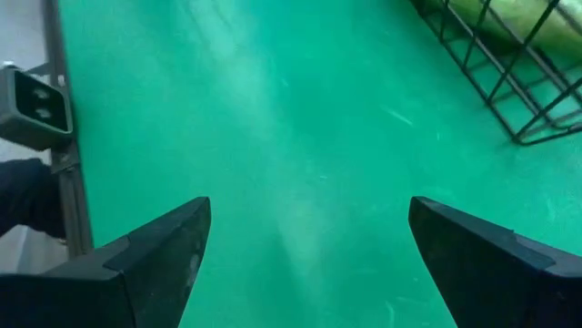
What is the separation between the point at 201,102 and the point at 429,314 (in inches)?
8.63

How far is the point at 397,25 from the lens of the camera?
0.23 metres

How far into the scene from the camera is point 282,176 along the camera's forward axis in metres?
0.21

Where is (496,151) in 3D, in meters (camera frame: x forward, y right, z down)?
(0.194, 0.137, -0.008)

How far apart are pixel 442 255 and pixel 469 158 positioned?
0.13 m

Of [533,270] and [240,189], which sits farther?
[240,189]

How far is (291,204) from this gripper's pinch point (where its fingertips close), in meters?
0.10

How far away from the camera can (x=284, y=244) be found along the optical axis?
197mm

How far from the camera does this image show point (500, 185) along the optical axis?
0.613ft

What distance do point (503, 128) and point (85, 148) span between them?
32.1 centimetres

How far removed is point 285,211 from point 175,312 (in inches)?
4.99

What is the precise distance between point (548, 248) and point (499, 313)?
19 mm

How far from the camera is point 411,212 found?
4.22 inches

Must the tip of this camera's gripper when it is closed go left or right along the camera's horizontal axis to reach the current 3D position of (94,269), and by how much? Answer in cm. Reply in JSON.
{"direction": "left", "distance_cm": 4.9}

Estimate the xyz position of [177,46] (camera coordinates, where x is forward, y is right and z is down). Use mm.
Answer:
(267, -102, -106)

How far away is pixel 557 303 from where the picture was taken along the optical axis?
0.06 m

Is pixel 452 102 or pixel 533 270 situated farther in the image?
pixel 452 102

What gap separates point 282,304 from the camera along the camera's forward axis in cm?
18.6

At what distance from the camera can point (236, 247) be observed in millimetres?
202

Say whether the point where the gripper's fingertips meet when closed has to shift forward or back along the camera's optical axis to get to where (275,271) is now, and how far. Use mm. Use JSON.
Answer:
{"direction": "forward", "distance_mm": 84}

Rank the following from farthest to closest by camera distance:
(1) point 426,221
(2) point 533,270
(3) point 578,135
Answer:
(3) point 578,135 > (1) point 426,221 > (2) point 533,270

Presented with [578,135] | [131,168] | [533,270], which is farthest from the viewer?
[131,168]

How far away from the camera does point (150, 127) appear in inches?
9.56

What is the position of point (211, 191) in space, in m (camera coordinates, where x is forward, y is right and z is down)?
(0.217, -0.058, 0.021)

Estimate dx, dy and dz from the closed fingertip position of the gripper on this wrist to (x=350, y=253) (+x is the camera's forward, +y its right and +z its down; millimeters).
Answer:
(80, 28, 39)

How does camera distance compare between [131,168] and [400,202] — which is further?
[131,168]

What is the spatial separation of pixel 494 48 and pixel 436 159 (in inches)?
3.78
